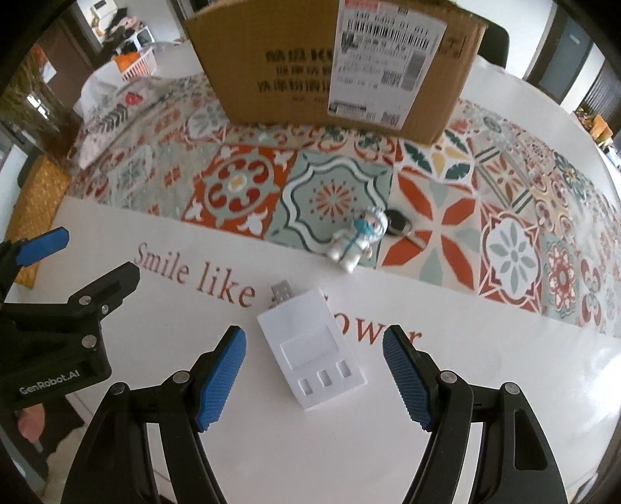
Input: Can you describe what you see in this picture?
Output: A black gripper with blue pads reaches over a white table with a patterned tile design, where a white device with a metal plug, a small figurine keychain and a cardboard box are sitting.
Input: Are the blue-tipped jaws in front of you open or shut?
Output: Open
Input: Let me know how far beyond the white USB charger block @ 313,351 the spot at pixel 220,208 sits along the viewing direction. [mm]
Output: The range offset of the spot at pixel 220,208 beyond the white USB charger block @ 313,351 is 55 mm.
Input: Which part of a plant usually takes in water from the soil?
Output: The roots
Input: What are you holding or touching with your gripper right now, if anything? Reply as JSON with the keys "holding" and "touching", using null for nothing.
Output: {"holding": null, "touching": null}
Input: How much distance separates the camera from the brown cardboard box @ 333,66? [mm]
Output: The scene depth at the brown cardboard box @ 333,66 is 143 mm.
